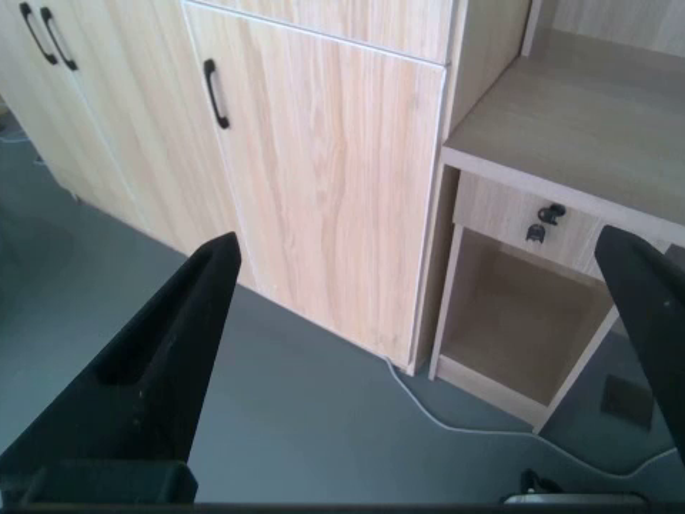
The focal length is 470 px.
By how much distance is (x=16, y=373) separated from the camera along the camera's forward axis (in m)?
1.131

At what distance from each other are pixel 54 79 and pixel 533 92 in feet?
3.262

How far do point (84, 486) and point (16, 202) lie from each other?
173.9 centimetres

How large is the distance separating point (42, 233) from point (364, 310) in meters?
1.027

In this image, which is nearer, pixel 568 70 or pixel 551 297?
pixel 568 70

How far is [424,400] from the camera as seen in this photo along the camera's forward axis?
42.54 inches

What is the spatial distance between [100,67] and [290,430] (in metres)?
0.839

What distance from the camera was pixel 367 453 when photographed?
998 mm

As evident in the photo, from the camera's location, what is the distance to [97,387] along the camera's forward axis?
8.2cm

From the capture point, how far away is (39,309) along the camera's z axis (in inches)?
48.96

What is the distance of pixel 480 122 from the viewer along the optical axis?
0.675 metres

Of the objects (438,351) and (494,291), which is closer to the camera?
(438,351)

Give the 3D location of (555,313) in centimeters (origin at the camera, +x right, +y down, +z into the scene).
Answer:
(51.2, 13.7, 108.3)

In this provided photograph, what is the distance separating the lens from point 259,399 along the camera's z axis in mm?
1082

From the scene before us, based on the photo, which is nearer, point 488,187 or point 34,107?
point 488,187

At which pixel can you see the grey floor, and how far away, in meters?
[316,414], 1.056 meters

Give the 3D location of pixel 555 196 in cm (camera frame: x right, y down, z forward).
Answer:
(27.8, -7.8, 59.0)

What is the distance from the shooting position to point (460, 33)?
544 millimetres
